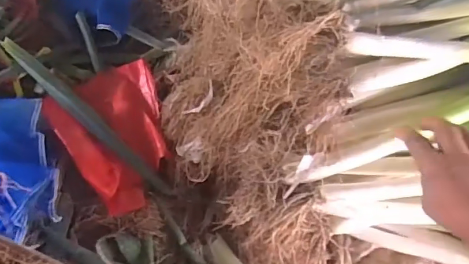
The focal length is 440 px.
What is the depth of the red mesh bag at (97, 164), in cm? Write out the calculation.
Opposite edges: (90, 78), (145, 204)
Physical span ≈ 23.1 cm
Apparent span = sqrt((145 - 90)^2 + (204 - 78)^2) = 137 px
Distance from the camera = focal length * physical span / apparent span = 440 * 23.1 / 137 = 74.2 cm
